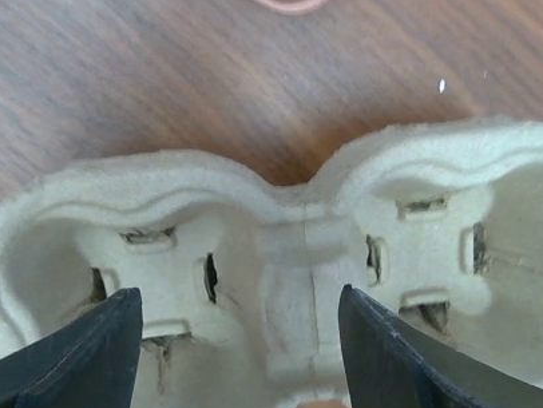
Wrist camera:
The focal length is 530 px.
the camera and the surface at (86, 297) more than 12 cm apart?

yep

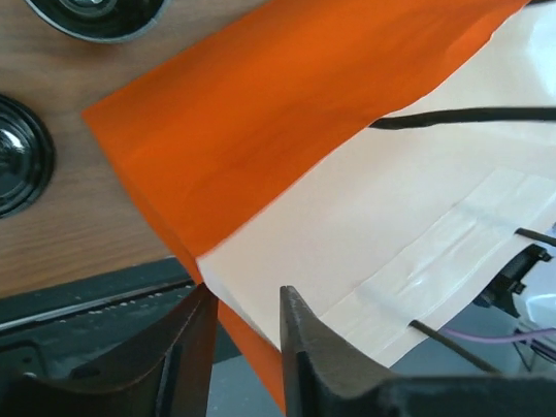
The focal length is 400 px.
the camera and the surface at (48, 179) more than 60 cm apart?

nope

